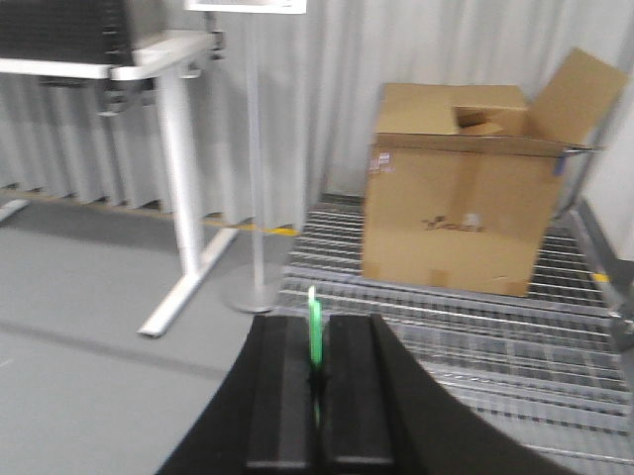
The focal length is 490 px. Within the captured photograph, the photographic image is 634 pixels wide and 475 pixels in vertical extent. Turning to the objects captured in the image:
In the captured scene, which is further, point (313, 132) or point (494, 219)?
point (313, 132)

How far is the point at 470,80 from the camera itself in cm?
180.1

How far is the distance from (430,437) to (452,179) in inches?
50.74

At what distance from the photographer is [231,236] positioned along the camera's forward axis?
2077 millimetres

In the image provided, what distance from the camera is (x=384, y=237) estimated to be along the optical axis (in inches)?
56.31

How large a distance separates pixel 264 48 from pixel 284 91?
0.17 m

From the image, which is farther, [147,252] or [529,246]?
[147,252]

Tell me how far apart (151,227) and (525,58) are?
1640 mm

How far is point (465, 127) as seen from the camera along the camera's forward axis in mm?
1652

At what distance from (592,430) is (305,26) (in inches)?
58.99

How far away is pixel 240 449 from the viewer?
2.84 inches

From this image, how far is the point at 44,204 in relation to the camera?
2336 millimetres

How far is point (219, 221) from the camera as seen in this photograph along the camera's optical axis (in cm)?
219.4

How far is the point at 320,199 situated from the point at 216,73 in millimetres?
660

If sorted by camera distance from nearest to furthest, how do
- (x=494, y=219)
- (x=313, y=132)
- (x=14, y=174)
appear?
(x=494, y=219) < (x=313, y=132) < (x=14, y=174)

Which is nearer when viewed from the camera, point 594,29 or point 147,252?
point 594,29

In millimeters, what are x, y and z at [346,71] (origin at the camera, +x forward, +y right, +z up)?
(1851, 113, 565)

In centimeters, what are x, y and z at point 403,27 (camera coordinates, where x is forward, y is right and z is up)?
(174.5, 31.0, 68.9)

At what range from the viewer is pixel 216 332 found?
63.08 inches

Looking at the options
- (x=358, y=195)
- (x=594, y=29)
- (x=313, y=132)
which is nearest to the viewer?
(x=594, y=29)

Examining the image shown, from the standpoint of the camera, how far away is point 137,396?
1.38m

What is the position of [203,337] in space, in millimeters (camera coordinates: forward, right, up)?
(1584, -364, -379)

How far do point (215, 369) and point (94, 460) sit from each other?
382 millimetres
